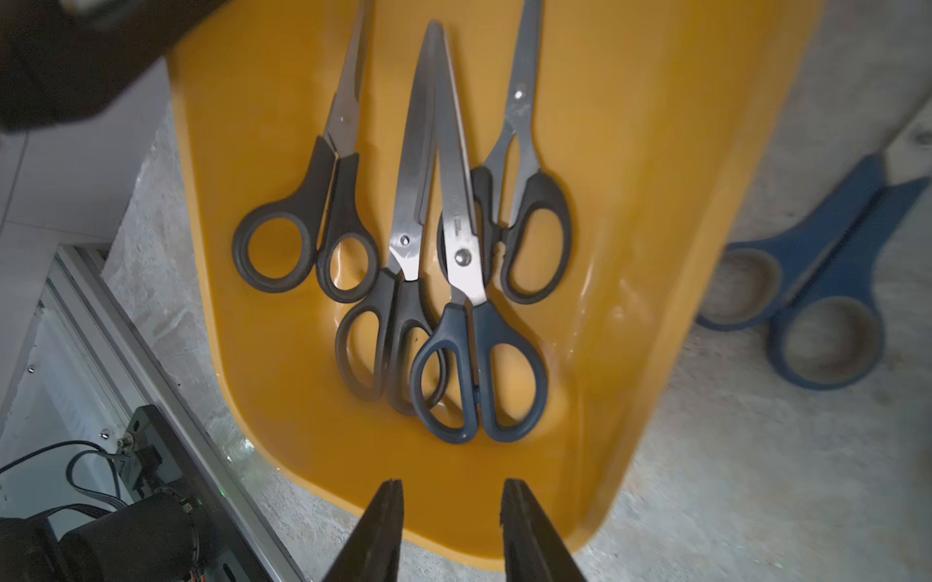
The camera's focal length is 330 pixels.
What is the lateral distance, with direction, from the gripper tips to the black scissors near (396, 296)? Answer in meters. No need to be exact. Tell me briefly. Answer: 0.03 m left, approximately.
